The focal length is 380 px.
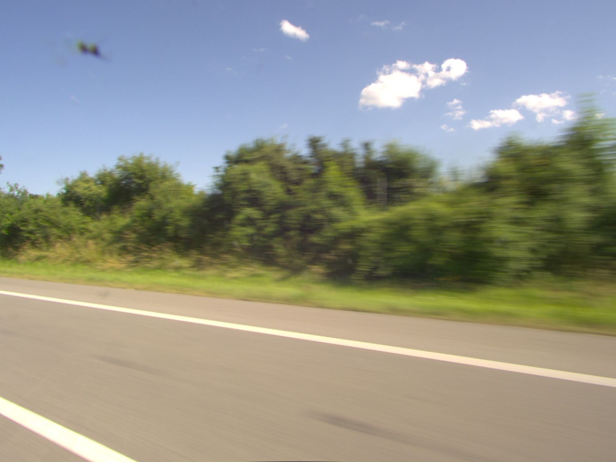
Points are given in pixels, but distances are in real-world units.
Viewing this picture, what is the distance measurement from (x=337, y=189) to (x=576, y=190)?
702 cm

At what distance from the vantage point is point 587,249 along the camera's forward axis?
378 inches

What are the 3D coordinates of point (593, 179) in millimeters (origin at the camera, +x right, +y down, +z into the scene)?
(7371, -1289, 10116)

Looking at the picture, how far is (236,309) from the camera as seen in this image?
27.6 feet

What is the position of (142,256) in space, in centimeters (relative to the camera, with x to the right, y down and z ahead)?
(-777, 113, 1741)

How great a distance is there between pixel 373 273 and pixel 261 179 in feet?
20.8

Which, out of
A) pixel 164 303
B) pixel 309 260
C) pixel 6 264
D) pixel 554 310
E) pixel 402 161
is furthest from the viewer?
pixel 6 264

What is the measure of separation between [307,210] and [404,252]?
4250 mm

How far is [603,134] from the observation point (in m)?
10.3

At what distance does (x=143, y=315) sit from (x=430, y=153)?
1220 cm

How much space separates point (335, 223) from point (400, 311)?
5.26 meters

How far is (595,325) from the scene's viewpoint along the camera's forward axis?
6.97 metres

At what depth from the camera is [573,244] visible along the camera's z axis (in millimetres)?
9837

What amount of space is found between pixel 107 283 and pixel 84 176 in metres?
18.5

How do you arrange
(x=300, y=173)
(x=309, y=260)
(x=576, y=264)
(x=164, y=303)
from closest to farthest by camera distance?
1. (x=164, y=303)
2. (x=576, y=264)
3. (x=309, y=260)
4. (x=300, y=173)

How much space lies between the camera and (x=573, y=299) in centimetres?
886

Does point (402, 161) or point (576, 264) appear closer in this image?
point (576, 264)

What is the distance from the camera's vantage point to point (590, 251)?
9.59 meters

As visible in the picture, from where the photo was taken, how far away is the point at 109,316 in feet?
24.6

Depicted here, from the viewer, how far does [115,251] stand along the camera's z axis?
64.0ft

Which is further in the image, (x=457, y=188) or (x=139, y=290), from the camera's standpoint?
(x=457, y=188)

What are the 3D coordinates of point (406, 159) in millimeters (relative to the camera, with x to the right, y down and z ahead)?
(4073, -2842, 15845)

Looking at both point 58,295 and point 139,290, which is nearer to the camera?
point 58,295
